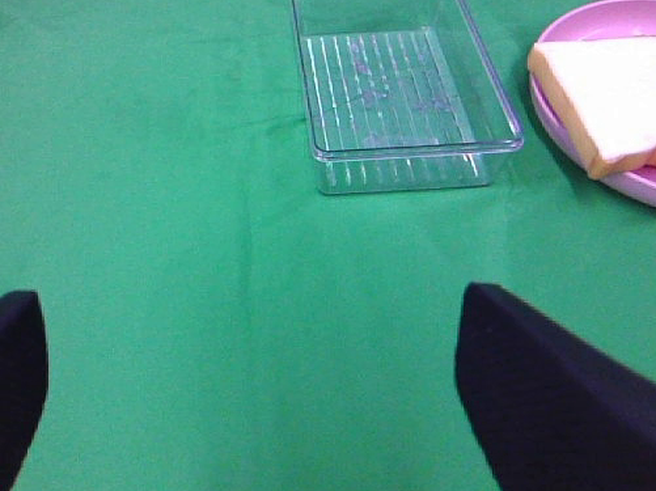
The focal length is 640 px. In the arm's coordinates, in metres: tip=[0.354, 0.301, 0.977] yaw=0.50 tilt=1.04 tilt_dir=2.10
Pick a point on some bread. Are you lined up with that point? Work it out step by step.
Bread: at (605, 87)
Where the gripper would land if it went straight down: below the image
Offset right in the image ≈ 0.243 m
Offset up in the image ≈ 0.273 m
Image right, in the arm's axes = (cos(yaw), sin(yaw)) = (cos(0.50), sin(0.50)) = (0.878, 0.479)
Image up, in the arm's axes = (-sin(yaw), cos(yaw)) = (-0.479, 0.878)
Move = offset right × image right + offset up × image up = 0.243 × (0.878, 0.479) + 0.273 × (-0.479, 0.878) = (0.083, 0.356) m
Target = tip + move = (0.354, 0.301) + (0.083, 0.356) = (0.437, 0.657) m
Distance to move = √(0.083² + 0.356²) = 0.366 m
Lined up (within 0.02 m)? 0.366 ≥ 0.02, so no
